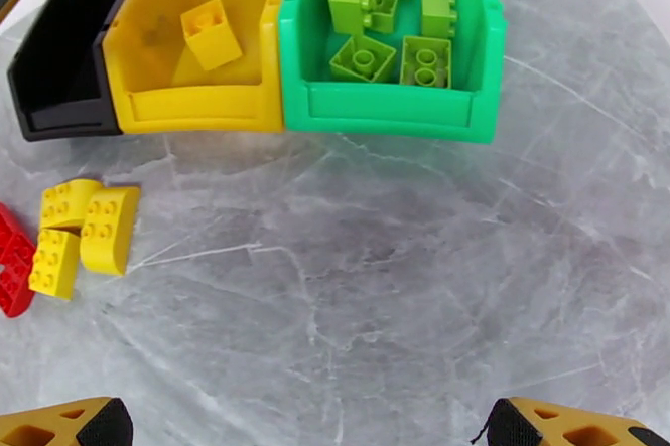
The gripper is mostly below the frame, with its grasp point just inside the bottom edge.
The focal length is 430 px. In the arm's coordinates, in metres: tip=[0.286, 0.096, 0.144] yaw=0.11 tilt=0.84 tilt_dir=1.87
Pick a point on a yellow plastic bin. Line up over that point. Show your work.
Yellow plastic bin: pixel (193, 111)
Going straight down, the gripper lands at: (363, 390)
Offset right in the image ≈ -0.093 m
Offset up in the image ≈ 0.163 m
Image right, in the arm's axes = (cos(yaw), sin(yaw)) = (cos(0.11), sin(0.11)) = (0.994, 0.110)
Image up, in the arm's axes = (-sin(yaw), cos(yaw)) = (-0.110, 0.994)
Move = offset right × image right + offset up × image up = -0.093 × (0.994, 0.110) + 0.163 × (-0.110, 0.994) = (-0.110, 0.152) m
Goal = tip + move = (0.286, 0.096) + (-0.110, 0.152) = (0.176, 0.248) m
Distance to move = √((-0.110)² + 0.152²) = 0.188 m
Lined up before moving (within 0.02 m)? 0.188 ≥ 0.02, so no
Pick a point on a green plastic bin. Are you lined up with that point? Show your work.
Green plastic bin: pixel (385, 116)
Going straight down, the gripper lands at: (363, 390)
Offset right in the image ≈ 0.022 m
Offset up in the image ≈ 0.142 m
Image right, in the arm's axes = (cos(yaw), sin(yaw)) = (cos(0.11), sin(0.11)) = (0.994, 0.110)
Image up, in the arm's axes = (-sin(yaw), cos(yaw)) = (-0.110, 0.994)
Move = offset right × image right + offset up × image up = 0.022 × (0.994, 0.110) + 0.142 × (-0.110, 0.994) = (0.006, 0.144) m
Goal = tip + move = (0.286, 0.096) + (0.006, 0.144) = (0.292, 0.240) m
Distance to move = √(0.006² + 0.144²) = 0.144 m
Lined up (within 0.02 m)? 0.144 ≥ 0.02, so no
